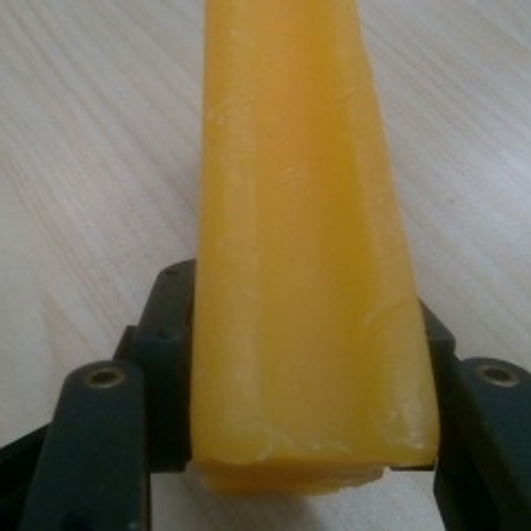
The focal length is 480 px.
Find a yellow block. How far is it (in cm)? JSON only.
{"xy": [313, 392], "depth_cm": 6.5}
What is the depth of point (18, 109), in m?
0.164
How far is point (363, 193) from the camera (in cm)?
7.7
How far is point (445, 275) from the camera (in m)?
0.151
